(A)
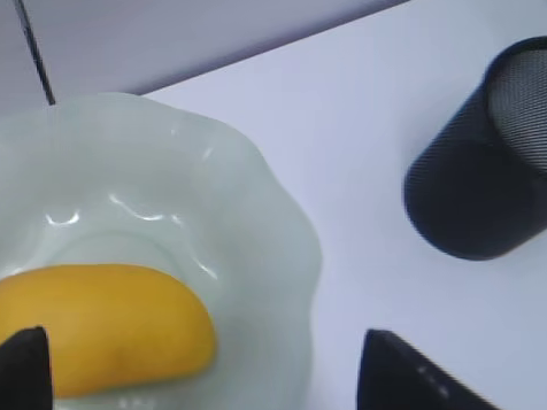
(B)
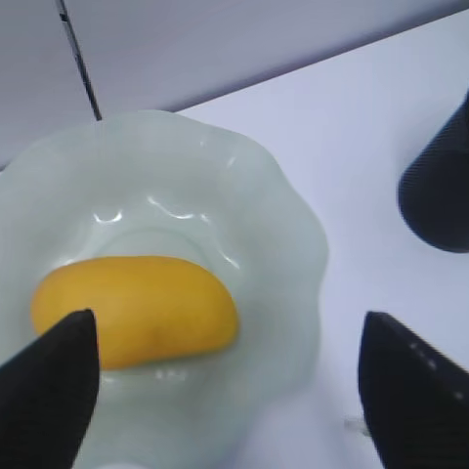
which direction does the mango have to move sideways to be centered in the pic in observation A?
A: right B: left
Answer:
A
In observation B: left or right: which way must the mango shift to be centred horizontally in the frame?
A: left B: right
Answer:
B
